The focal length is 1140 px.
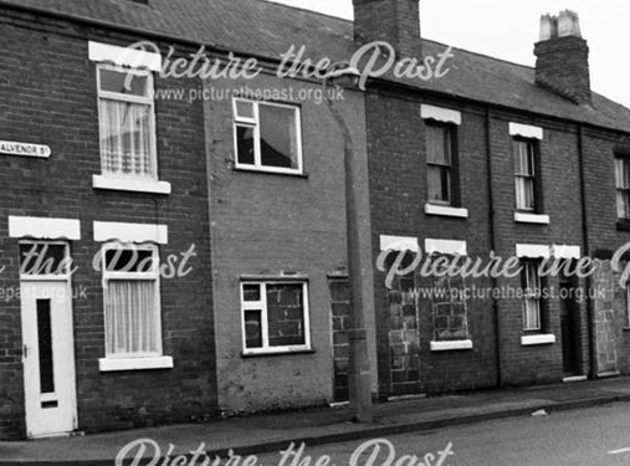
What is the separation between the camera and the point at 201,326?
746 inches

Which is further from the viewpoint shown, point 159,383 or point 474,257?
point 474,257

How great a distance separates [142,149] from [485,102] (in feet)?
33.0

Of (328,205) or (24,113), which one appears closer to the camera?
(24,113)

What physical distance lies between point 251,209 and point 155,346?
128 inches

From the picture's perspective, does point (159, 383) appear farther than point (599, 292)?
No

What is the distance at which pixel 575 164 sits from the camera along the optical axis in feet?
95.6

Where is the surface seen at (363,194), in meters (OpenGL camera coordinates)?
(0.96, 0.76, -22.68)

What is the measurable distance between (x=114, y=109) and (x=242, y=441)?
5.90 metres

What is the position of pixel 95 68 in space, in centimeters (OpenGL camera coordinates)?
(-345, 257, -1785)

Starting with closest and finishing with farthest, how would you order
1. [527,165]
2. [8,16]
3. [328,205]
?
[8,16]
[328,205]
[527,165]

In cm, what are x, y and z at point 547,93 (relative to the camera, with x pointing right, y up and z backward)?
(633, 379, -3131)

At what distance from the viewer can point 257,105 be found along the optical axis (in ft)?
67.6

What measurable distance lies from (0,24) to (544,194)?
50.4 feet

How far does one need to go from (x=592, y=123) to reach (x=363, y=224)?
961cm

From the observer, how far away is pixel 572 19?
106ft

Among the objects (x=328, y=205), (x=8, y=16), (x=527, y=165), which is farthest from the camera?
(x=527, y=165)

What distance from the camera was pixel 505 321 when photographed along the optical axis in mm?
26093

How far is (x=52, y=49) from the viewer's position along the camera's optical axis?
56.6 feet

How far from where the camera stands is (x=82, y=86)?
17598 mm

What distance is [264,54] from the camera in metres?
20.6

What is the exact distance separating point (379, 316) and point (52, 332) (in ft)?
25.9

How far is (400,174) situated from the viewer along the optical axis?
2367 centimetres
